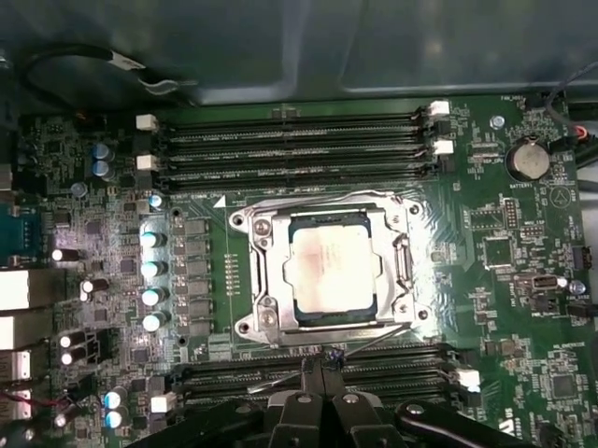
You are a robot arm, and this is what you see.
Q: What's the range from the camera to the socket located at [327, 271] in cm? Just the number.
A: 19.0
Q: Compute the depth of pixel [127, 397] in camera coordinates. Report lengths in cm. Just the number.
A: 18.9
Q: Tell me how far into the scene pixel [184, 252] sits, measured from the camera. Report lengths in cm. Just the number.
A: 19.5
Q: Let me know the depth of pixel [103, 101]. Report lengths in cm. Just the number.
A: 18.8
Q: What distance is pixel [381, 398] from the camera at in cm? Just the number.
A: 19.1
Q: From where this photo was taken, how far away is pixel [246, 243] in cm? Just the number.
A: 19.7
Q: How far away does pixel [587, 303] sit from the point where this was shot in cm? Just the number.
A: 20.1
